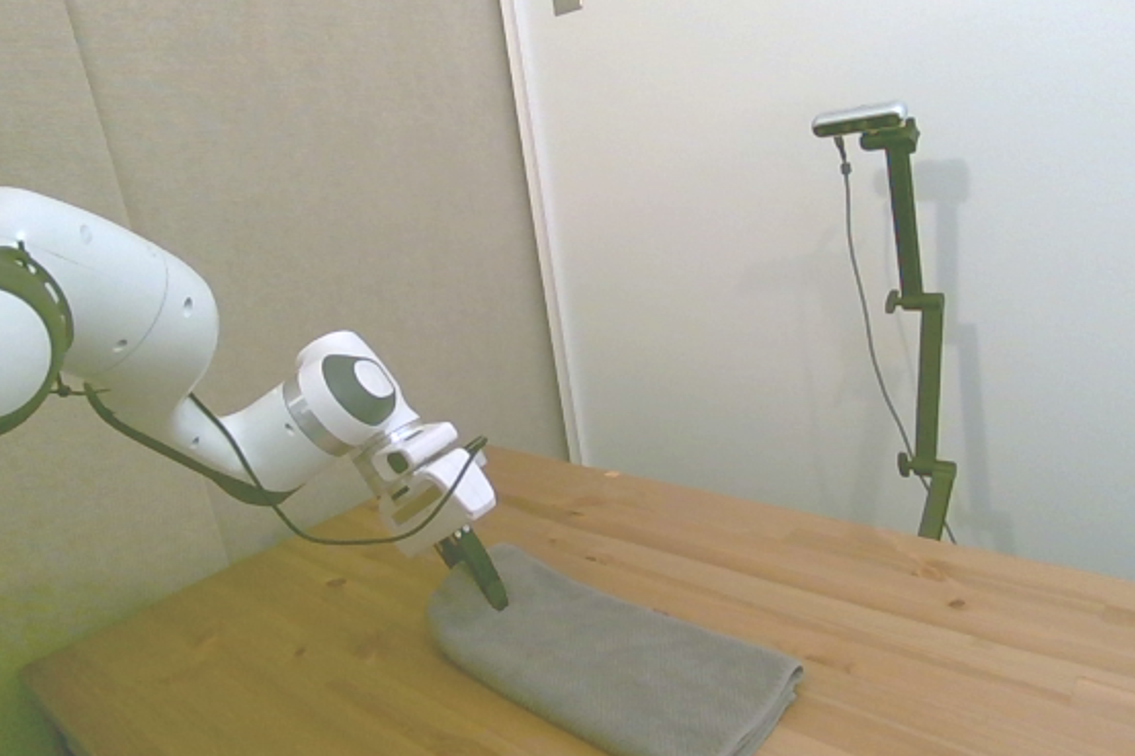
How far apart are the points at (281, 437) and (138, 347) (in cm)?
22.5
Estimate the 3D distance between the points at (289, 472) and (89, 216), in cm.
32.0
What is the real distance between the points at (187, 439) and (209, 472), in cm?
5.8
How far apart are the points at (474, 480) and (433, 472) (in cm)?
4.2
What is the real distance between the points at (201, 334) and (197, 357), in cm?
1.8
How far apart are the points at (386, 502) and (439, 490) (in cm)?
12.1
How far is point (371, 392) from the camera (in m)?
0.792
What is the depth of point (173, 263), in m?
0.592
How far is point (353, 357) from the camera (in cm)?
80.5
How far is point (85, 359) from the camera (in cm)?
54.9
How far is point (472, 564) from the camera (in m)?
0.872
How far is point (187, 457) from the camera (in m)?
0.717
